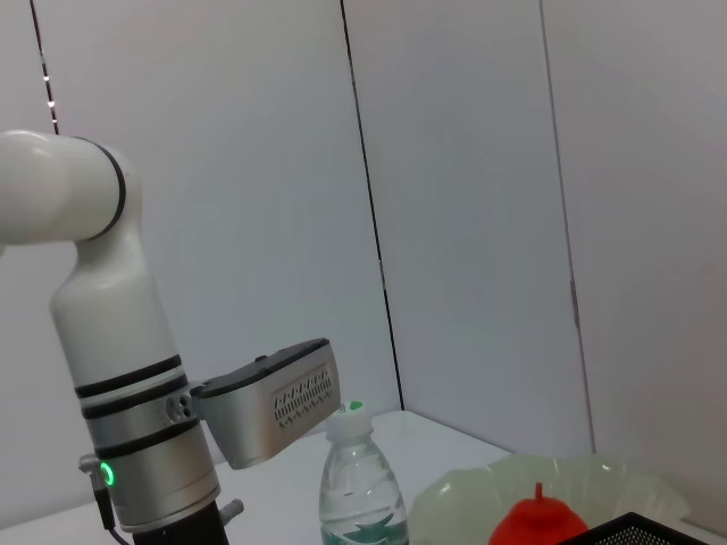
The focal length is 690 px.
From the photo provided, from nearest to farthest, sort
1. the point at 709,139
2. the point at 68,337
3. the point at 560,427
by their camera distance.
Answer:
1. the point at 68,337
2. the point at 709,139
3. the point at 560,427

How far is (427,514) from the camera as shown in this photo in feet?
1.941

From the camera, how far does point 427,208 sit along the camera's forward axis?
0.870 m

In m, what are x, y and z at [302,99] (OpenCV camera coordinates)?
(-0.095, -0.241, 0.950)

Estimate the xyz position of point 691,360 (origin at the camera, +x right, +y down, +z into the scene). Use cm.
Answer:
(25.7, 6.9, 55.8)

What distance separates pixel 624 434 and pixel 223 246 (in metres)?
0.544

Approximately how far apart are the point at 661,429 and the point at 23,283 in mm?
708

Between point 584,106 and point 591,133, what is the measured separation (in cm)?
2.5

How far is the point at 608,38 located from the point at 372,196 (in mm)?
479

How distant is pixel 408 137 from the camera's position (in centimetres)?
87.9

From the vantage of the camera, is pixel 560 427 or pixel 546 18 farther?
pixel 560 427

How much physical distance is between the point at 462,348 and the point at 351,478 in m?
0.418

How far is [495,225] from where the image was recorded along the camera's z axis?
75.0 centimetres

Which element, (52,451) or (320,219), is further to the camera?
(320,219)

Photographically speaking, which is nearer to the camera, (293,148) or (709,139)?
(709,139)

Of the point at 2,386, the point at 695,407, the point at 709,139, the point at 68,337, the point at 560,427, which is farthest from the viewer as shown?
the point at 2,386

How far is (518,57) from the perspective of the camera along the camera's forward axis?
2.184 ft

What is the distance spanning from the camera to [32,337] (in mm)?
827

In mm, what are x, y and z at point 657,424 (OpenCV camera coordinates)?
(248, 131, 605)

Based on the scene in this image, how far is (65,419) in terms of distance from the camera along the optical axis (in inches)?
33.39

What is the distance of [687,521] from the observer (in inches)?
23.66

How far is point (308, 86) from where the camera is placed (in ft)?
3.123

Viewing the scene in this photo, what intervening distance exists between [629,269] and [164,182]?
0.575 meters
